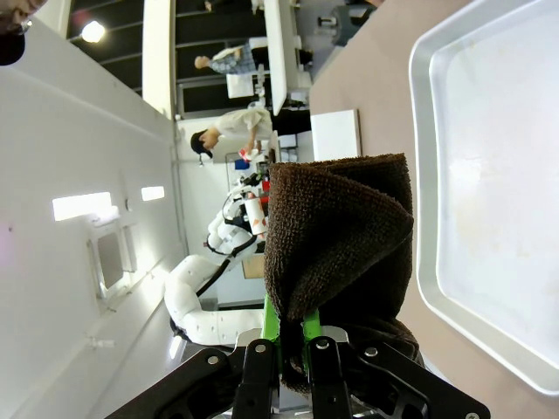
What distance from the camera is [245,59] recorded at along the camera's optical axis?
392.7cm

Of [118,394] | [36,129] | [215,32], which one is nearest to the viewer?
[36,129]

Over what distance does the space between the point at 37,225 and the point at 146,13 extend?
4569 mm

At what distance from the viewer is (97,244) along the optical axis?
253.4cm

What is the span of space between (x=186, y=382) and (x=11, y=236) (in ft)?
6.793

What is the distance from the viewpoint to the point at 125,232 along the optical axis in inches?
124.68

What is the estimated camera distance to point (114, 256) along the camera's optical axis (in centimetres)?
284.9

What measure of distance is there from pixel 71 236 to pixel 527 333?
2.665m

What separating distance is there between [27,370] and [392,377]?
2143mm

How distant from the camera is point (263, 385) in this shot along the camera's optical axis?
0.085 m

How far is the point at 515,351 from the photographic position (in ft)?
0.778

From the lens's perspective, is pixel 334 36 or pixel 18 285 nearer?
pixel 18 285

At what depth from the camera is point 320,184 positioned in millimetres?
124

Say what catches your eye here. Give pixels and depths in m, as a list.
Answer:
- folded cloth (341,227): 0.127 m

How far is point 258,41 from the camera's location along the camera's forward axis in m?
4.148

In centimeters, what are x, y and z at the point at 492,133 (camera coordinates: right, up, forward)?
(22.4, 8.7, 27.6)

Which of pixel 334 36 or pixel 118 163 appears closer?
pixel 334 36

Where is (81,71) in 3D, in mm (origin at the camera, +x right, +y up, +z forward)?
(-1846, 1348, 2349)
